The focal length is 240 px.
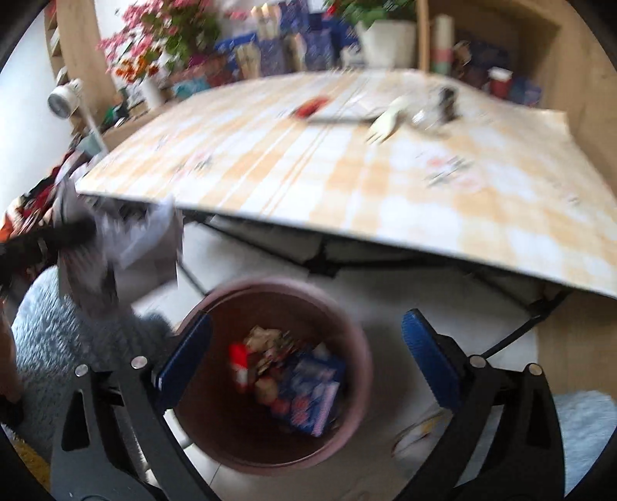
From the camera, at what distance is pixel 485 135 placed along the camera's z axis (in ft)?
0.766

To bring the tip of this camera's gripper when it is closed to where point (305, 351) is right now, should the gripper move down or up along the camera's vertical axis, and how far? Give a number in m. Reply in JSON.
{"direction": "down", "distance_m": 0.122}

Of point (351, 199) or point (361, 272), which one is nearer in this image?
point (351, 199)

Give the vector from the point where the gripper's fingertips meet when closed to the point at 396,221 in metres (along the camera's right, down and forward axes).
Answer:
(0.058, -0.054, 0.024)

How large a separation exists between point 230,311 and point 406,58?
731 millimetres

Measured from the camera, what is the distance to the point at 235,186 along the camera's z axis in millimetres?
203

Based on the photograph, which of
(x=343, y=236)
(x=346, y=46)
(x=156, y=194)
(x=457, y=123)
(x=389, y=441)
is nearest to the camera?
(x=343, y=236)

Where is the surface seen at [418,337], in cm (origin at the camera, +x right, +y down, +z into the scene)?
(4.8, 3.9, 9.0)

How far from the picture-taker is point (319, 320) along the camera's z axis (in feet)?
1.097

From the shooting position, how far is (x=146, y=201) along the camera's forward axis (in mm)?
223

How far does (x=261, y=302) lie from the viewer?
1.127ft

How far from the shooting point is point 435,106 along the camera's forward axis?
0.239m

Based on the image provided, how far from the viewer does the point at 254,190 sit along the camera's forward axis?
0.195m

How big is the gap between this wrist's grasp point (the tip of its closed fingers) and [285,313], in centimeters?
24.5

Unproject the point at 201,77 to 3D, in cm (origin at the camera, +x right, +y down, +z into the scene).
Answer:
(-40.1, -63.2, 65.0)

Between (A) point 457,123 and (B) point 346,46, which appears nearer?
(A) point 457,123

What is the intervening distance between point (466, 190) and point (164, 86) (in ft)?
4.917

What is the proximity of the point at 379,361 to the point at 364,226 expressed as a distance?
50.3 cm

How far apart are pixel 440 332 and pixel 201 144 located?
2.232ft

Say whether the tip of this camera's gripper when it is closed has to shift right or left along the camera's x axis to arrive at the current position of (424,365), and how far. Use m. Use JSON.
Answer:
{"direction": "right", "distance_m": 0.047}

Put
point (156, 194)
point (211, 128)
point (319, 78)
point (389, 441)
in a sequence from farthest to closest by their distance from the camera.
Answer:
1. point (319, 78)
2. point (389, 441)
3. point (211, 128)
4. point (156, 194)

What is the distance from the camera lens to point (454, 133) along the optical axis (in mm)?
235

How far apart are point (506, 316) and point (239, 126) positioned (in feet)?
2.722

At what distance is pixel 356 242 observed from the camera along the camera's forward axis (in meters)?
0.154

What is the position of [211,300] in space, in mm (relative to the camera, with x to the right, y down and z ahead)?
(-136, 75, 308)

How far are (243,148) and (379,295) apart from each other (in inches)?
21.28

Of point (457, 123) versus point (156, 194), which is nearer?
point (156, 194)
